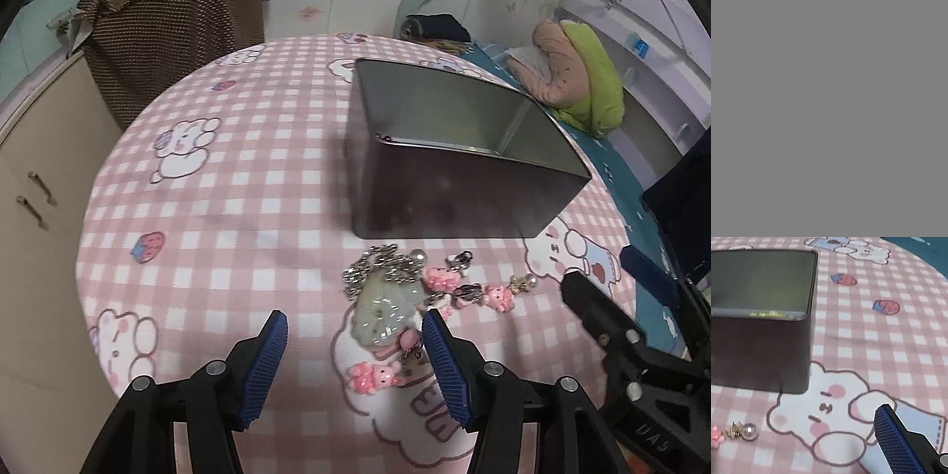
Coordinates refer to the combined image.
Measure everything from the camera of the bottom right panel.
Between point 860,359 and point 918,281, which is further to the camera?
point 918,281

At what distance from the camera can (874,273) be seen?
12.40 inches

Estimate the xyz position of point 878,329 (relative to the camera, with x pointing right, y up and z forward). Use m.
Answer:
(0.047, 0.024, 0.237)

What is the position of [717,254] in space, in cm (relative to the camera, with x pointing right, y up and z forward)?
(-9.7, 9.0, 19.3)

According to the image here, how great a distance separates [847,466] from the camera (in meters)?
0.146

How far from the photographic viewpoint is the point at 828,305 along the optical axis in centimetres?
25.8

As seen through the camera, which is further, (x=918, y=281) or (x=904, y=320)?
(x=918, y=281)

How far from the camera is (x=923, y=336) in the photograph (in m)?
0.236

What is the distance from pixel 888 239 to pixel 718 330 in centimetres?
124.6

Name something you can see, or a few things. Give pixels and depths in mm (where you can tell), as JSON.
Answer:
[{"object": "yellow-green bracelet", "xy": [770, 314]}, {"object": "tin", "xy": [728, 341], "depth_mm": 144}]

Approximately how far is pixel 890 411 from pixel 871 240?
36.6 cm

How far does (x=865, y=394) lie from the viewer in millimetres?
185

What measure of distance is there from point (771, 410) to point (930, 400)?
0.397 ft

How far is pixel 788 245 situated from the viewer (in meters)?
0.361

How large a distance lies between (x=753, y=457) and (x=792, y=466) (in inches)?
1.00

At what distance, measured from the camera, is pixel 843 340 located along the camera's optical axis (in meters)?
0.223

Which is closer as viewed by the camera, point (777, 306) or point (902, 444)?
point (902, 444)

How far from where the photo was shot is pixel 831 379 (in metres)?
0.192
